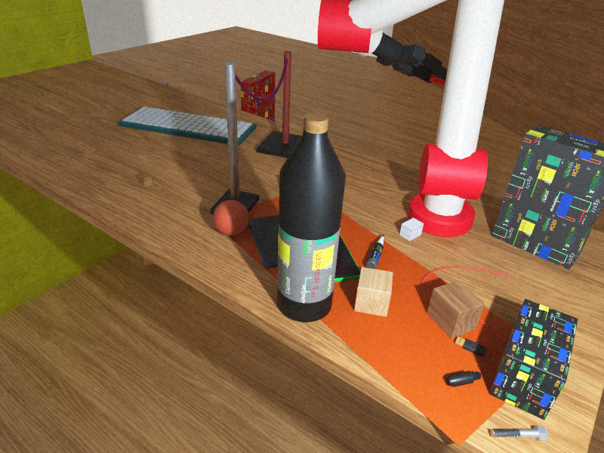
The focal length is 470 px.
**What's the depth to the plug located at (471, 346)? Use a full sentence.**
The distance from the camera to the plug located at (471, 346) is 68 cm.

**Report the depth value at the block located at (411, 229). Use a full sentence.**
The z-distance from the camera to the block located at (411, 229) is 90 cm.

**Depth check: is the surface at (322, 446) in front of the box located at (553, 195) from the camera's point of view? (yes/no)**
no

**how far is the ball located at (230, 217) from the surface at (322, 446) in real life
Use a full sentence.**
distance from the surface at (322, 446) to the ball located at (230, 217) is roughly 99 cm

